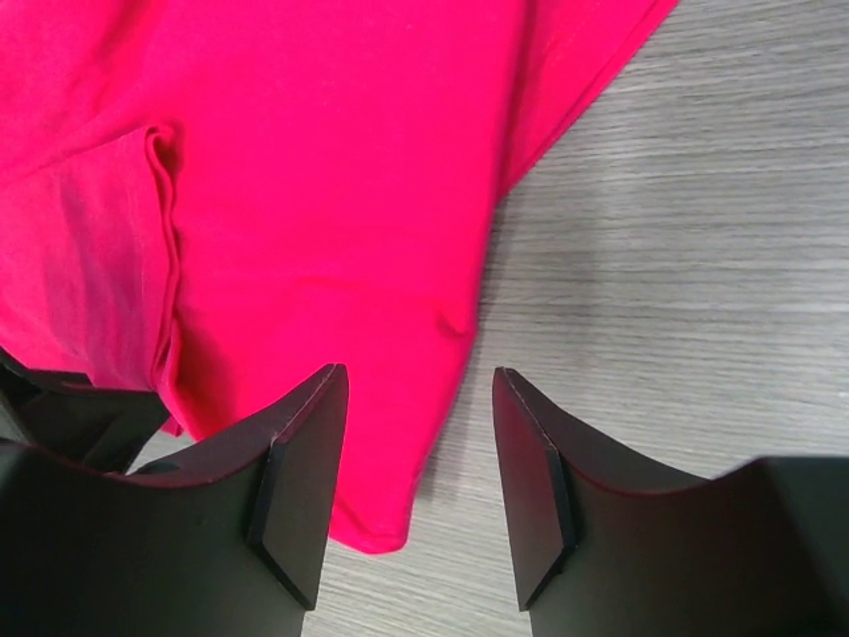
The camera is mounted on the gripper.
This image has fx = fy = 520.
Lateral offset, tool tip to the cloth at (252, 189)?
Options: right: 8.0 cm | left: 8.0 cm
left: 8.0 cm
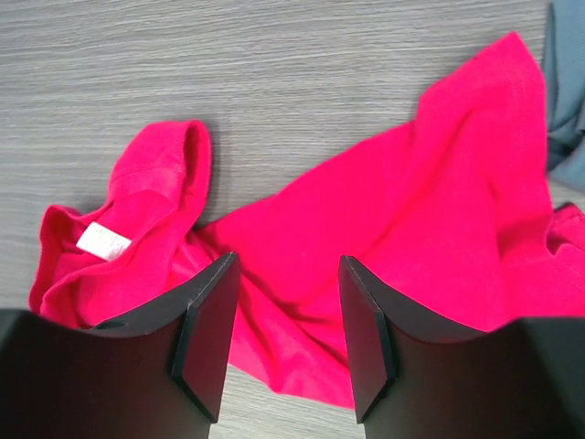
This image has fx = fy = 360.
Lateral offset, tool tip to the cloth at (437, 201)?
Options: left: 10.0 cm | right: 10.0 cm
right: 10.0 cm
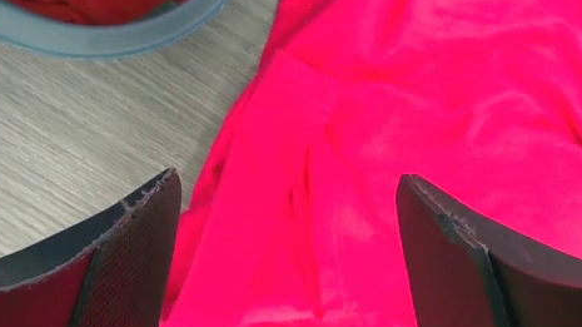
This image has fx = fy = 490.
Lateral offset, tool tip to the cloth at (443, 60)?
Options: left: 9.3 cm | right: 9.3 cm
right: 9.3 cm
